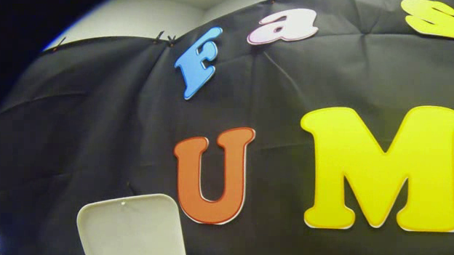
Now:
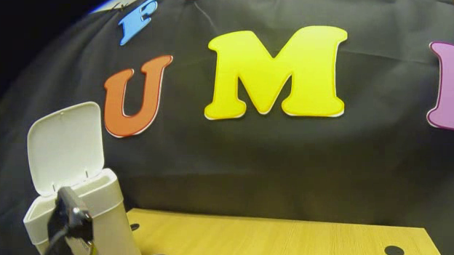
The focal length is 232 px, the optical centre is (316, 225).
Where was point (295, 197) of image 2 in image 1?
out of view
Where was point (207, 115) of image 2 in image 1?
[308, 222]
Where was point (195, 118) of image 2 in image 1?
[290, 216]
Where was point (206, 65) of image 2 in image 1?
[301, 152]
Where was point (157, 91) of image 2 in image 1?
[241, 174]
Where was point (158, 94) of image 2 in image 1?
[243, 179]
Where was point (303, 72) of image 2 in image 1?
[421, 175]
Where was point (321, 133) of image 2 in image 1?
[439, 247]
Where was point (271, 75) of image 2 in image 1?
[384, 177]
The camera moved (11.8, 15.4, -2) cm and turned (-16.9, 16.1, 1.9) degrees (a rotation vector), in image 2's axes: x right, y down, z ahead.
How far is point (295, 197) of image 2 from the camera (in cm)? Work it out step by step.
Match in image 1: out of view, so can't triangulate
Estimated depth ≈ 64.0 cm
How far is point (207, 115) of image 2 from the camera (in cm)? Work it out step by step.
Match in image 1: (308, 222)
Lens distortion: too large to triangulate
Estimated depth ≈ 49.4 cm
